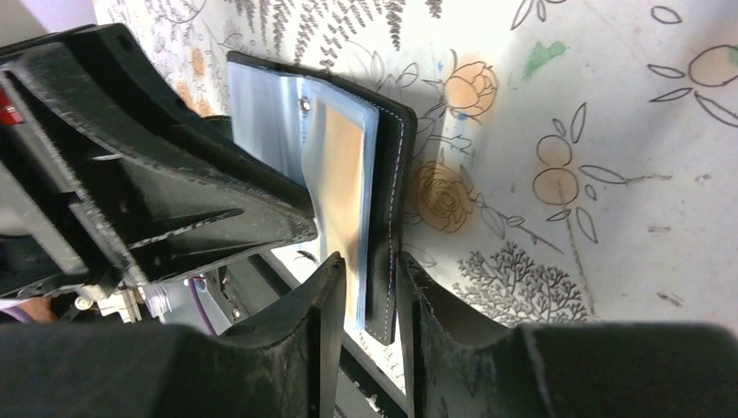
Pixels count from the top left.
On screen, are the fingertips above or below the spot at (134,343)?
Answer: above
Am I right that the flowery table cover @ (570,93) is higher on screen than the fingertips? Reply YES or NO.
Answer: YES
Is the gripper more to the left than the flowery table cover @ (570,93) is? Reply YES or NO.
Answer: YES
